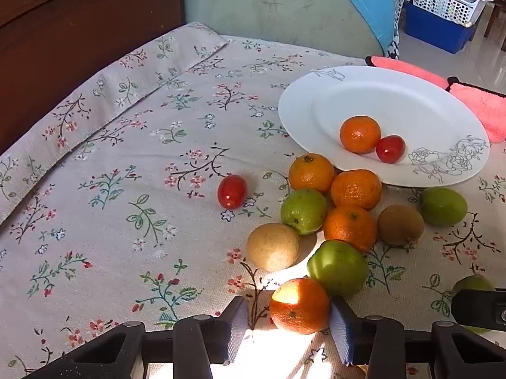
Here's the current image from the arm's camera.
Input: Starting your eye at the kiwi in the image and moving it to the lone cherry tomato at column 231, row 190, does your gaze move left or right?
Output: left
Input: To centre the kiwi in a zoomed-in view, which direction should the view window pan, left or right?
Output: right
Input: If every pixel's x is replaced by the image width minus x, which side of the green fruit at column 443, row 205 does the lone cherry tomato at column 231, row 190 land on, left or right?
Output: right
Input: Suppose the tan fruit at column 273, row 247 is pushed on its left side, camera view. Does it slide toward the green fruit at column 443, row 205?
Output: yes
